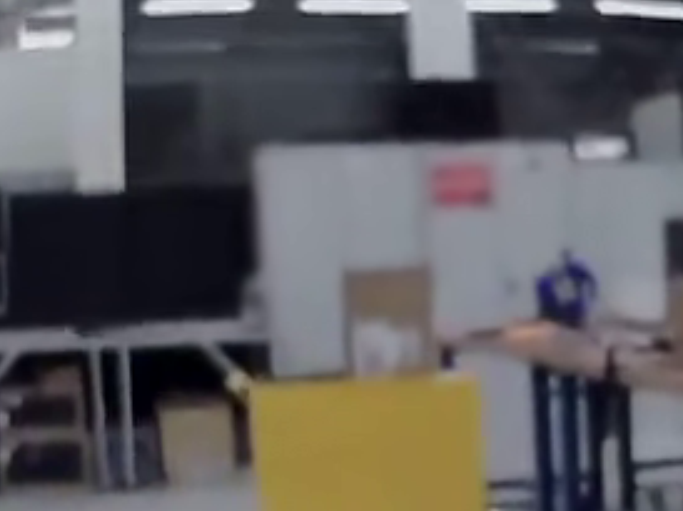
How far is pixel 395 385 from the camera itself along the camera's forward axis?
13.541 ft

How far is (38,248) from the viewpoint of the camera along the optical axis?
276.79 inches

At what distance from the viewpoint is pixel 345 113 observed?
688.5 cm

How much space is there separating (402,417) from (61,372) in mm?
3441

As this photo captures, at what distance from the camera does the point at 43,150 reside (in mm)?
7811

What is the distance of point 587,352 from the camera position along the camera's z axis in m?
4.307

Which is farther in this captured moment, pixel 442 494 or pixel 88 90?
pixel 88 90

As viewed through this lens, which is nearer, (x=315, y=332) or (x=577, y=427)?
(x=577, y=427)

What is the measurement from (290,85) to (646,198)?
1856mm

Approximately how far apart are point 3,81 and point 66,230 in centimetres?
132.9

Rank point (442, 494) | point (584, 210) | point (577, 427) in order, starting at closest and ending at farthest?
point (442, 494), point (577, 427), point (584, 210)

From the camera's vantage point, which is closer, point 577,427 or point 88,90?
point 577,427

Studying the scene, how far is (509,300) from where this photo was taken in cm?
651.5

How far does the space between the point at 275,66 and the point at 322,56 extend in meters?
0.243

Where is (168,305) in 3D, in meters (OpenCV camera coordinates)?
(-0.883, 0.251, 6.970)

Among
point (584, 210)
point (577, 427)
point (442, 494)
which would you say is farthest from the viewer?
point (584, 210)

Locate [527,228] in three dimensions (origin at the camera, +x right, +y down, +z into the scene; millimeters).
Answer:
(881, -131, 6528)

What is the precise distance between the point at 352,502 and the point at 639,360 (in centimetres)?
96.4

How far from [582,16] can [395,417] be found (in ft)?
11.171

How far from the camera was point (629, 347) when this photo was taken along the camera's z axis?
13.912 ft

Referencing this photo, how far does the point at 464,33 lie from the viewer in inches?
269.44

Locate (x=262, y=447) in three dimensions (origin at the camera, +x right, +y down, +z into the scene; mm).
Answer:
(-238, 575, 4115)

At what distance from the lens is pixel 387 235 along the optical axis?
6638mm
